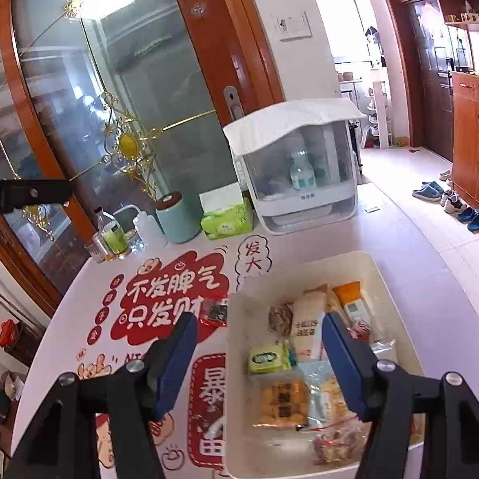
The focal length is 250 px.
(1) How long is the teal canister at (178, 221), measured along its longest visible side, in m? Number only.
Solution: 0.155
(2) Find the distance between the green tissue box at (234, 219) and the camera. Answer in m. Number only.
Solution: 0.666
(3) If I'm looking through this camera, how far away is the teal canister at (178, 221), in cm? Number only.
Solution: 70.2
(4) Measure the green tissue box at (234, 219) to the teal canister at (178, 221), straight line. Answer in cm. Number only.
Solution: 17.6
